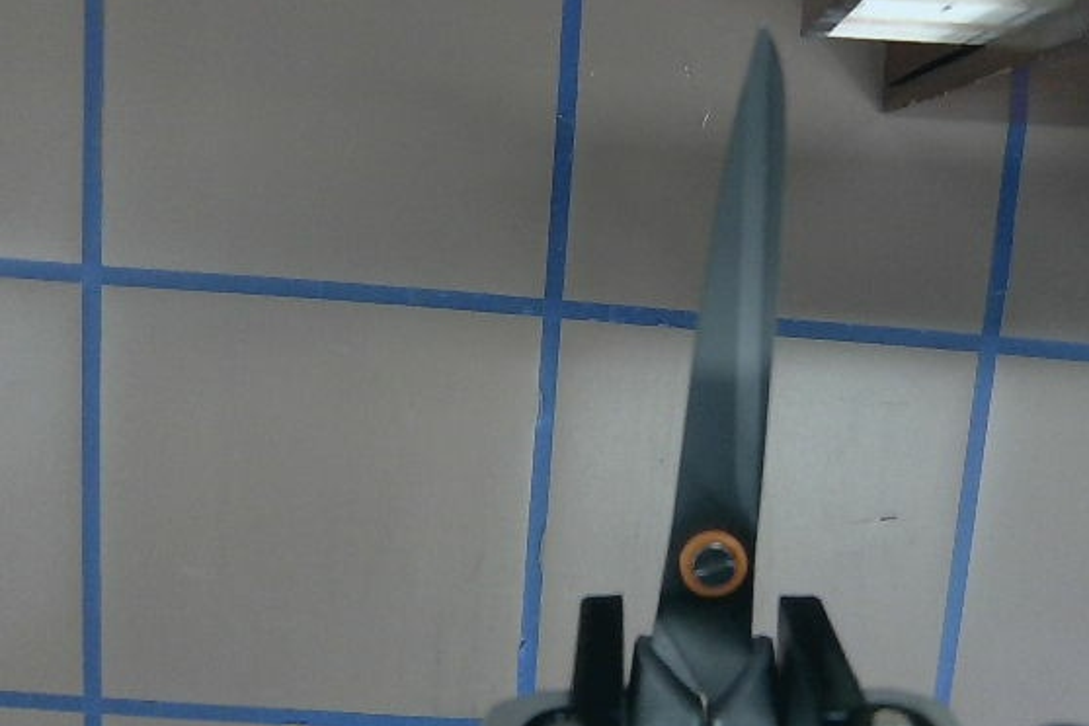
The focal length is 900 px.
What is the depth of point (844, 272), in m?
0.48
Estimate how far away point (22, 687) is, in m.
0.50
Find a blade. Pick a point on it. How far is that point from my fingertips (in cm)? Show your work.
Where the fingertips would meet: pixel (699, 653), depth ≈ 16.0 cm
Blade: pixel (699, 633), depth ≈ 14.2 cm
Forward = object depth − fingertip depth = 14.2 − 16.0 = -1.8 cm
Right of the fingertips ≈ -0.1 cm
Down from the fingertips ≈ -1.0 cm
Distance = √(forward² + right² + down²) = √((-1.8)² + (-0.1)² + (-1.0)²) = 2.1 cm
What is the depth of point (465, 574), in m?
0.50
